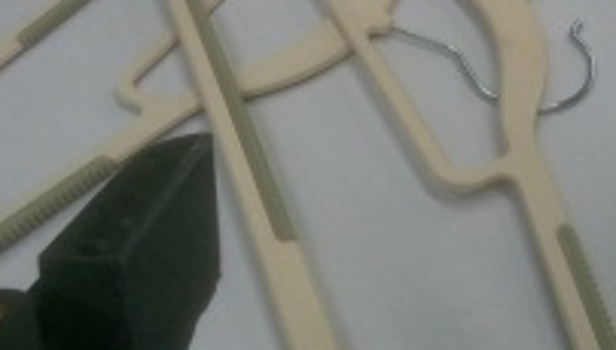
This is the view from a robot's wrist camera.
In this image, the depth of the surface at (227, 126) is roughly twenty-two centimetres.
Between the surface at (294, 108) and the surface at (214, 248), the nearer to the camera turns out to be the surface at (214, 248).
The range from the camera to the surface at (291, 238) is twenty centimetres.
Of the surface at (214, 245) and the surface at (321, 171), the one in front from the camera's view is the surface at (214, 245).
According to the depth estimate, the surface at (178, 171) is nine centimetres from the camera.
